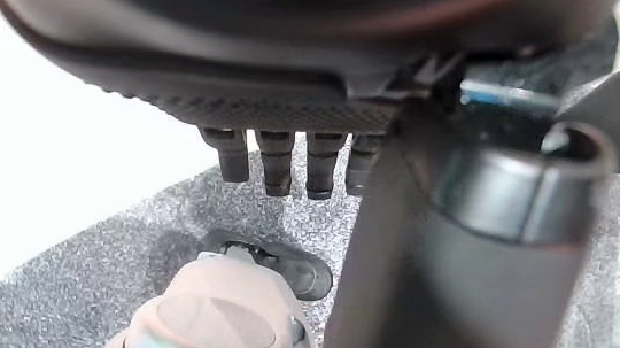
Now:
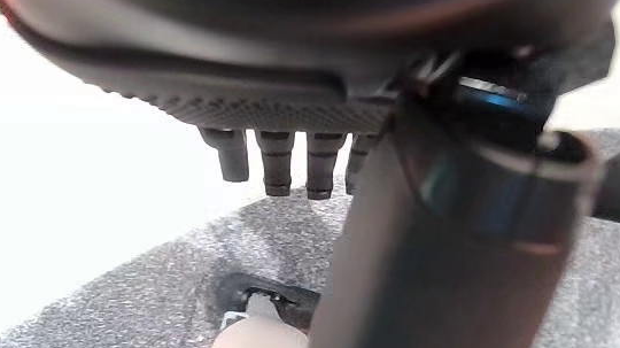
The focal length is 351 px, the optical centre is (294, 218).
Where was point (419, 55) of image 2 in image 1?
on the gripper
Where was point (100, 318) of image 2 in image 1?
[76, 277]
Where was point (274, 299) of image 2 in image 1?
[253, 251]
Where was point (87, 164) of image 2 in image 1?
[56, 120]
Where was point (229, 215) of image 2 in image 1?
[207, 171]
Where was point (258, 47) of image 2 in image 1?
on the gripper
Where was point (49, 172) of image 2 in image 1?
[15, 128]
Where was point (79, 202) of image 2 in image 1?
[49, 159]
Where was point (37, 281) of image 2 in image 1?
[6, 242]
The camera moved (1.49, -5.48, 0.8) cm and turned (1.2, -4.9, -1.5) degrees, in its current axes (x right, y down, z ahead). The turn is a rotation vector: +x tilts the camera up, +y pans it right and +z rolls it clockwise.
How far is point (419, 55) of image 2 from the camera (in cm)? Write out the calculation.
Same point in image 1: it moves with the camera, so can't triangulate
Depth by eye ≈ 5.5 cm
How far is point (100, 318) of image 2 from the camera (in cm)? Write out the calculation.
Same point in image 1: (76, 277)
Lens distortion: small
Without the rotation = (76, 277) rotated by (-1.2, 4.9, 1.5) degrees = (113, 277)
Shift in y = 277 - 318 = -41 px
Pixels from centre = 277 - 218 = 59 px
Depth = (focal length · move down - pixels from centre · move ahead) / shift = (351 · (-5.48) - 59 · 0.8) / (-41) = (-1923.48 - 47.2) / (-41) = -1970.68 / (-41) = 48.1 cm
